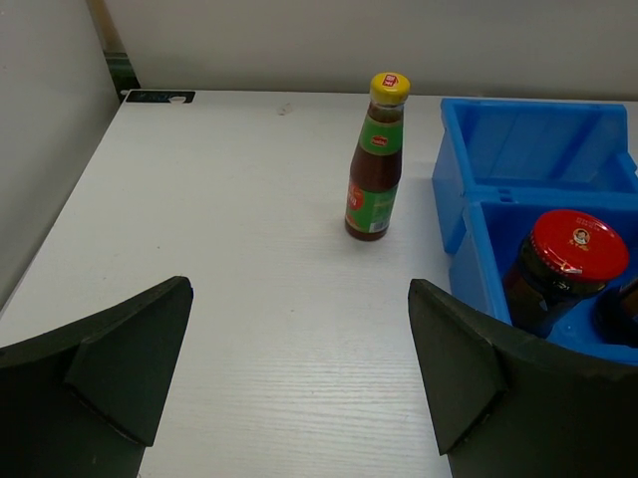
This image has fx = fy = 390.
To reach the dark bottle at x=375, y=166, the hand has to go right.
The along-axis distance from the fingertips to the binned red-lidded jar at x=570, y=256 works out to 9 cm.
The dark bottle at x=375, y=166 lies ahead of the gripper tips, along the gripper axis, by 21 cm.
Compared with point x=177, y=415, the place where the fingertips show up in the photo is higher.
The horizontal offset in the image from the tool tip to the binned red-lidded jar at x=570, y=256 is 19 cm right.
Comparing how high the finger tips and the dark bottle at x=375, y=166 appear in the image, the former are lower.
